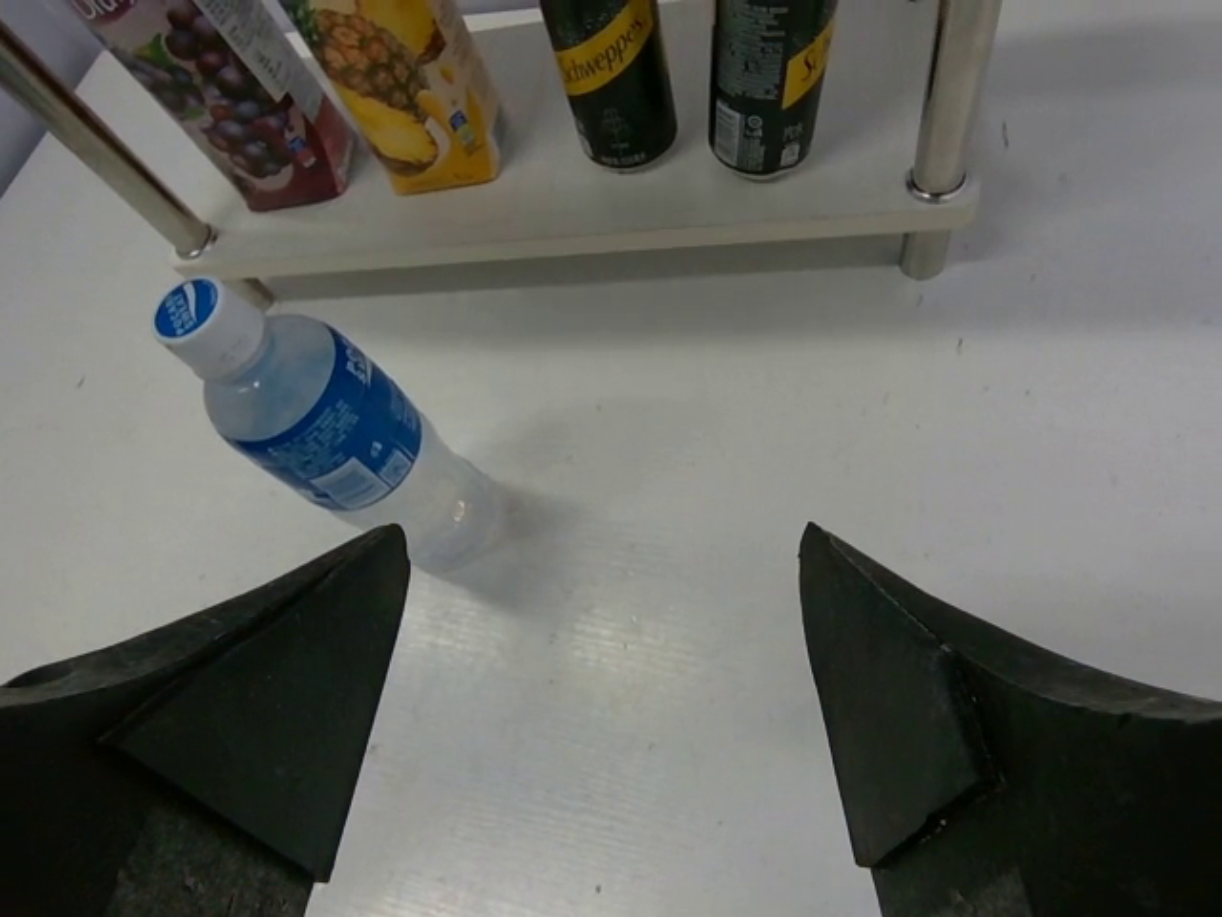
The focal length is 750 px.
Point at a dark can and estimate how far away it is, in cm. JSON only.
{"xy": [608, 48], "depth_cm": 35.7}
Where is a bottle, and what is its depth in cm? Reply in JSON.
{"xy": [294, 396], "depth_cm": 28.2}
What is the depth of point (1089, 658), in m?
0.33
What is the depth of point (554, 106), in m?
0.47
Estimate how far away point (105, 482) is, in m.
0.51
